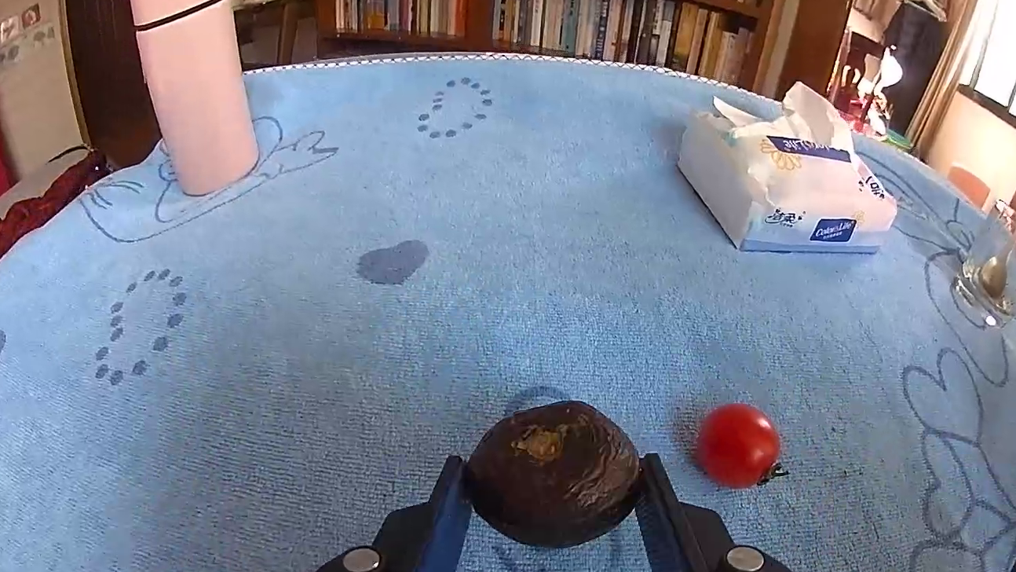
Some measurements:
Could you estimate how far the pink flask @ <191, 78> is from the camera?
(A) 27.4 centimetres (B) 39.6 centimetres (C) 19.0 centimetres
(C)
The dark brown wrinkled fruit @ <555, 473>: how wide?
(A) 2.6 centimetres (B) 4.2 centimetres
(B)
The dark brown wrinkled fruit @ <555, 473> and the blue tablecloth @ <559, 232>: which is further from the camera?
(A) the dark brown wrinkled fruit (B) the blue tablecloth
(B)
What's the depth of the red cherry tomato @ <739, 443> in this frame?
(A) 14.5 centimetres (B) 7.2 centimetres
(A)
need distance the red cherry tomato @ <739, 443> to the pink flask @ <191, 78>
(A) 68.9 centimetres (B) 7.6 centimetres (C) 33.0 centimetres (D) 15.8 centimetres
(C)
